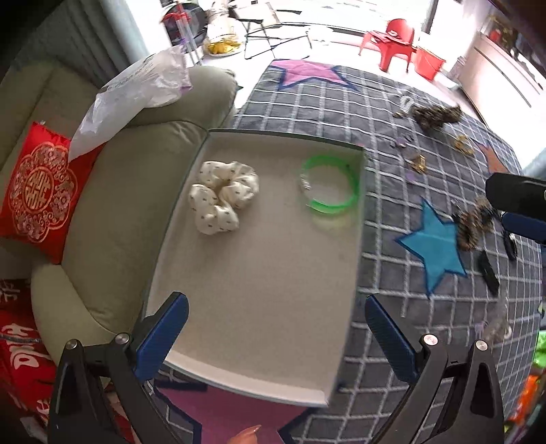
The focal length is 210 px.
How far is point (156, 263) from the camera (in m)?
0.209
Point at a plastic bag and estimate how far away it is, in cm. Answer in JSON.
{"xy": [156, 80], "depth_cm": 34.9}
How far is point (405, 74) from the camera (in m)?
1.232
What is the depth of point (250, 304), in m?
0.215
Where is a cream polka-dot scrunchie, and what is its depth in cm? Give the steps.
Location: (235, 182)
Endpoints: (194, 184), (242, 207)
Size in the image = √((242 - 194)² + (207 - 184)²) = 53 px
Real size ≈ 6.0 cm
Distance = focal length · real size / size in the image = 210 · 6.0 / 53 = 23.8 cm
